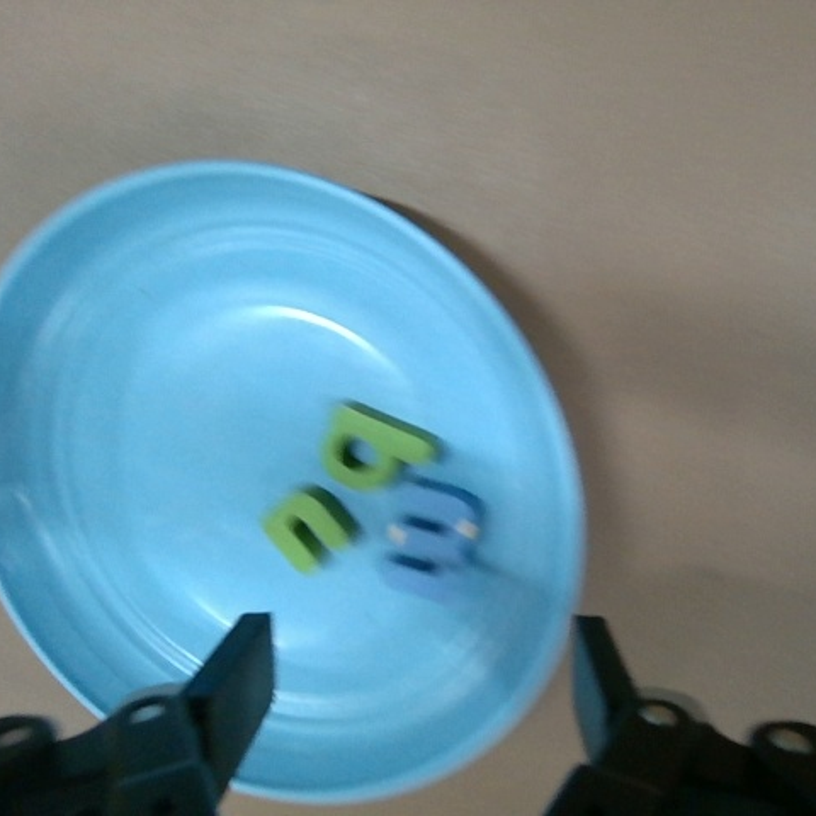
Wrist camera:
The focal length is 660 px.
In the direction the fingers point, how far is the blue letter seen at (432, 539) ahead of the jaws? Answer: Something like 3.7 cm.
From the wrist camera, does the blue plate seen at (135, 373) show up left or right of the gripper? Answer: For the blue plate seen at (135, 373), it's left.
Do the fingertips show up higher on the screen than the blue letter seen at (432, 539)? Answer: Nope.
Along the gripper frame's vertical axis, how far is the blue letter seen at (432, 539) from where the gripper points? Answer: It's 2.1 cm up.
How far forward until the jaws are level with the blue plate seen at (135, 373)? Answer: Close to 5.4 cm.
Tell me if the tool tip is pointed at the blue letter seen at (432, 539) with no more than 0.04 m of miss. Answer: yep
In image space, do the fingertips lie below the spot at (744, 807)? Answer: Nope.
